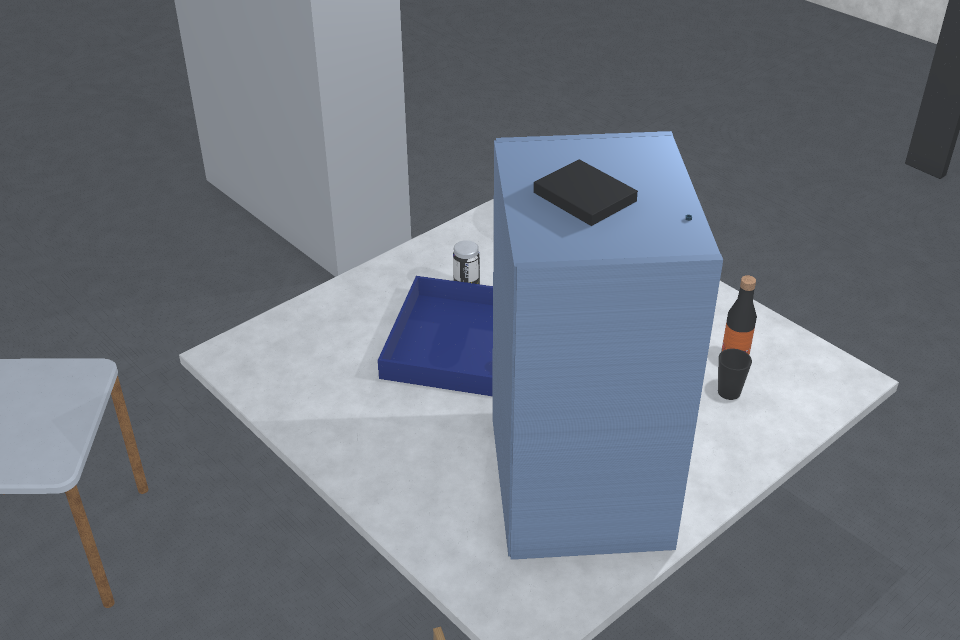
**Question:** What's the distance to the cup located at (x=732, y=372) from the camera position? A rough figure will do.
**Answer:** 8 ft

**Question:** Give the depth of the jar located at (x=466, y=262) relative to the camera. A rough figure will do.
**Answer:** 9 ft

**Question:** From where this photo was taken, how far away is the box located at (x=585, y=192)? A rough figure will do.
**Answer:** 6 ft

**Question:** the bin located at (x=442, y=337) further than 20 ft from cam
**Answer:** no

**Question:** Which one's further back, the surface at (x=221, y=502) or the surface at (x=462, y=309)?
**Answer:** the surface at (x=221, y=502)

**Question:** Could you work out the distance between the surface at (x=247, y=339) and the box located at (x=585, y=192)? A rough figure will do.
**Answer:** 3 ft

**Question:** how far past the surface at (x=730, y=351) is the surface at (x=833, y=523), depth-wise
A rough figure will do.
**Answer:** 2 ft

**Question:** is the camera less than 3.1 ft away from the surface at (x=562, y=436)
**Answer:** no

